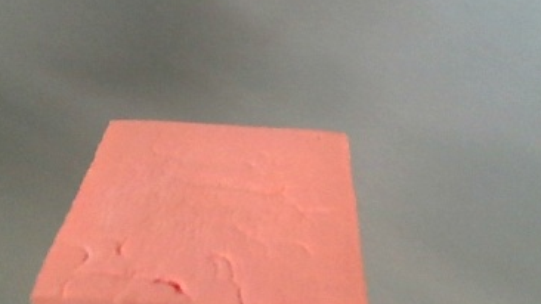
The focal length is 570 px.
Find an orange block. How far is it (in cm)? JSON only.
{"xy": [200, 294], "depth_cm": 10.7}
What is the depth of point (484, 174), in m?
0.32
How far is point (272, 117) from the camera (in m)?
0.33
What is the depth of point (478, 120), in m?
0.31
